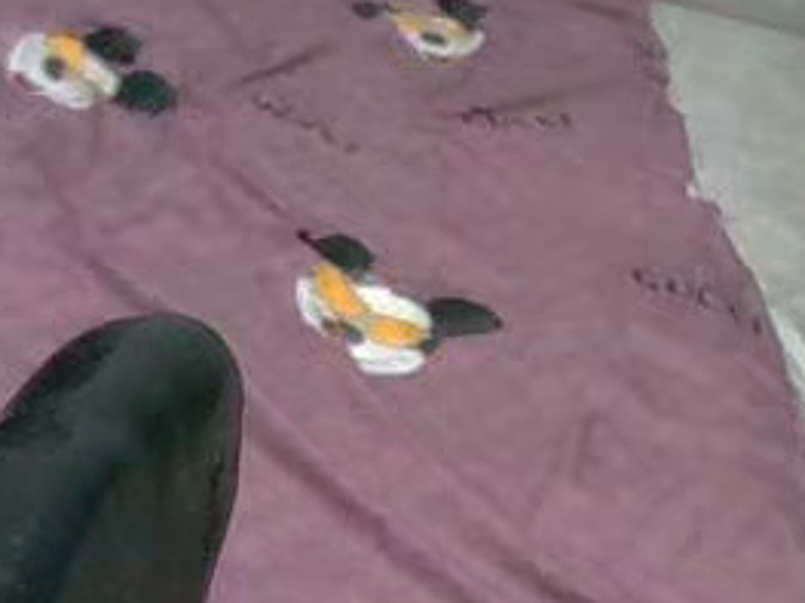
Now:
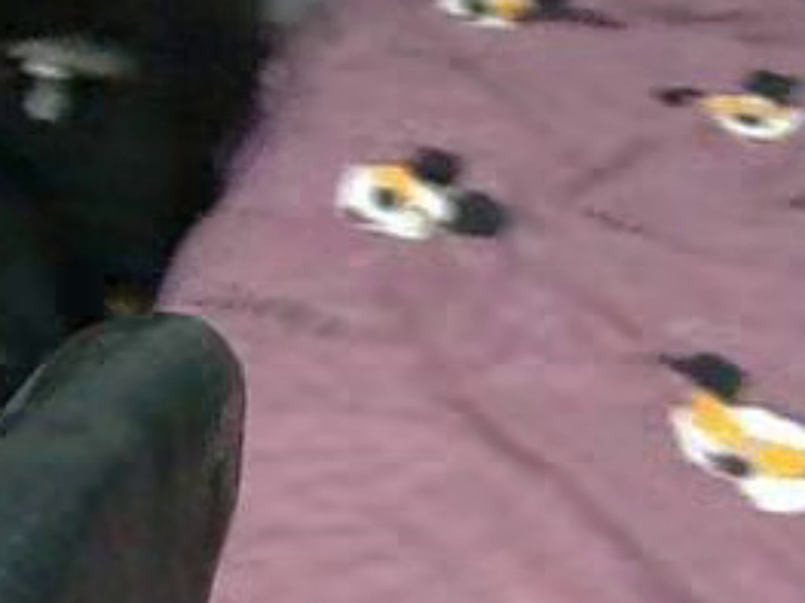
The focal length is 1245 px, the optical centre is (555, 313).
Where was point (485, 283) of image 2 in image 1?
[139, 153]
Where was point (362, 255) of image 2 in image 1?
[19, 117]
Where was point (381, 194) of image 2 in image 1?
[50, 63]
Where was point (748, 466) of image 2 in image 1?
[359, 333]
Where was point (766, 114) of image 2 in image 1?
[450, 35]
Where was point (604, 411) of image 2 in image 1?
[231, 275]
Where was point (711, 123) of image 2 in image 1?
[395, 36]
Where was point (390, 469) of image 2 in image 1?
[8, 307]
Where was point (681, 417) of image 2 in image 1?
[306, 287]
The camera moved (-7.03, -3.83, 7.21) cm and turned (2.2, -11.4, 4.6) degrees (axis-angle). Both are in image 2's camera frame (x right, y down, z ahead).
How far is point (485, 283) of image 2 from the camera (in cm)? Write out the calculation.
Match in image 1: (139, 153)
Lens distortion: small
Without the rotation = (139, 153) rotated by (-2.2, 11.4, -4.6) degrees = (392, 230)
Parallax in x = 392 - 485 = -93 px
Pixels from centre = 392 - 555 = -163 px
Depth = (focal length × move right - pixels from centre × move ahead) / parallax = (1245 × (-7.03) - (-163) × 7.21) / (-93) = (-8752.35 - (-1175.23)) / (-93) = -7577.12 / (-93) = 81.5 cm
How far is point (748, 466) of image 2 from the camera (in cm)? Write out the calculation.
Match in image 1: (359, 333)
Lens distortion: small
Without the rotation = (359, 333) rotated by (-2.2, 11.4, -4.6) degrees = (612, 386)
Parallax in x = 612 - 748 = -136 px
Pixels from centre = 612 - 555 = 57 px
Depth = (focal length × move right - pixels from centre × move ahead) / parallax = (1245 × (-7.03) - 57 × 7.21) / (-136) = (-8752.35 - 410.97) / (-136) = -9163.32 / (-136) = 67.4 cm
